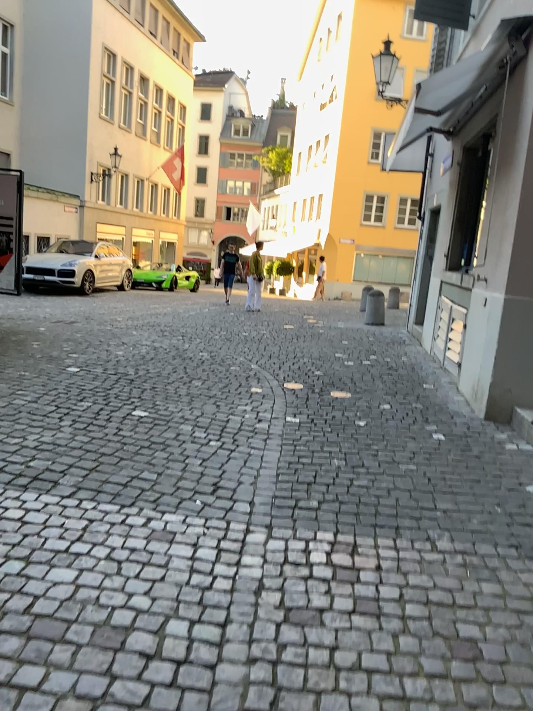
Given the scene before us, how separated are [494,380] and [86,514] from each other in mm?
3326

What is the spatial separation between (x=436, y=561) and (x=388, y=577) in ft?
0.90

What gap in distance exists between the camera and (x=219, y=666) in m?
1.80

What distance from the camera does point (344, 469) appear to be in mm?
3531

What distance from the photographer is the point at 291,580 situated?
7.54 feet

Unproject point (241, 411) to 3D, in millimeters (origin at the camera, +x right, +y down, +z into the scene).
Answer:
(-189, 501, 4652)

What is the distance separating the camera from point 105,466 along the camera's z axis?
323cm

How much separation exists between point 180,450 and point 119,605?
1.63 metres

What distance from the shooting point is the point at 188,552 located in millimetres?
2451

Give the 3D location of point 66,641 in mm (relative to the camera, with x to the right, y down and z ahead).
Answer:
(-618, 912, 1828)

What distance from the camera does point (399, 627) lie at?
2039 millimetres

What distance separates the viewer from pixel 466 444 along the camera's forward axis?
160 inches

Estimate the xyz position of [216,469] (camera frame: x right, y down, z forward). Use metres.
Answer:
(-0.28, 0.70, 3.40)

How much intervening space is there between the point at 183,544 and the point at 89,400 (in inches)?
90.0

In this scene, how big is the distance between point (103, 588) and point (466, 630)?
129cm

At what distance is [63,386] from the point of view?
4.86m

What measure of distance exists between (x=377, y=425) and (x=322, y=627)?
2.53 meters

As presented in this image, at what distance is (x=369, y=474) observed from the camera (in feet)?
11.3
